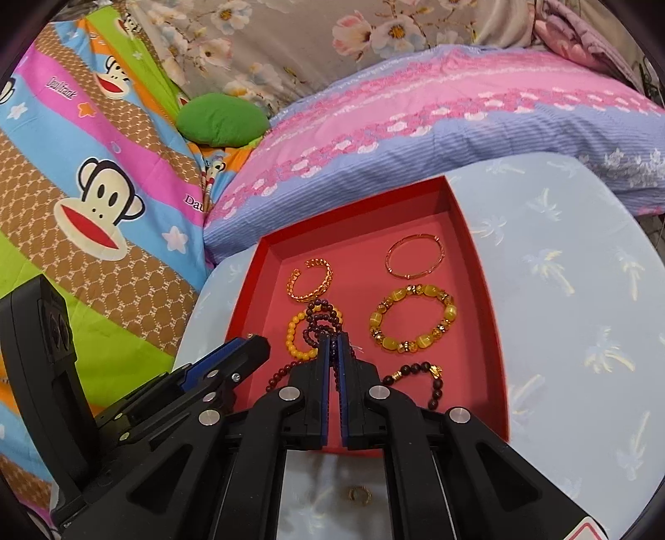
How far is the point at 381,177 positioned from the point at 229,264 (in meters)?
0.301

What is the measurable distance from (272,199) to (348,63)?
82.9cm

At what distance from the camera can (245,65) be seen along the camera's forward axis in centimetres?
73.2

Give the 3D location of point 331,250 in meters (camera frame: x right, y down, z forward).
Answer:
(-0.003, -0.036, 0.317)

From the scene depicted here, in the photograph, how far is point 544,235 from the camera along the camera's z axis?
18.3cm

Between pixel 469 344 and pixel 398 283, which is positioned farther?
pixel 398 283

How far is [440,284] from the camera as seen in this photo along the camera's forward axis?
8.58 inches

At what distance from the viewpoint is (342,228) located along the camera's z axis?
0.302m

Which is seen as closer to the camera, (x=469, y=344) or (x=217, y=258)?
(x=469, y=344)

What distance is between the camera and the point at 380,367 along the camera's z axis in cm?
20.2

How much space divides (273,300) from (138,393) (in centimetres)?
20.9

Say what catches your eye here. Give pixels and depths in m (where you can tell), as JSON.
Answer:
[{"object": "small gold ring", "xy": [360, 494]}, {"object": "monkey-print quilt", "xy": [96, 200]}, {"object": "pink floor", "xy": [358, 266], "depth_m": 0.282}, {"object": "green cushion", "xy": [222, 119], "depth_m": 0.694}, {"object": "gold charm", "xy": [436, 371], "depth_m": 0.172}, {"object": "blue cloth", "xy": [561, 291]}]

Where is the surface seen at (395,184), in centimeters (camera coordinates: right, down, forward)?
(9.2, -14.3, 36.2)

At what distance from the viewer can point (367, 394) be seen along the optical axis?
0.255ft

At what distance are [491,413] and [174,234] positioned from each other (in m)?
0.553

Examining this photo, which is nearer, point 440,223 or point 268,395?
point 268,395

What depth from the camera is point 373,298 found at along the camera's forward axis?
24.8 cm

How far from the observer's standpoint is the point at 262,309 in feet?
0.993
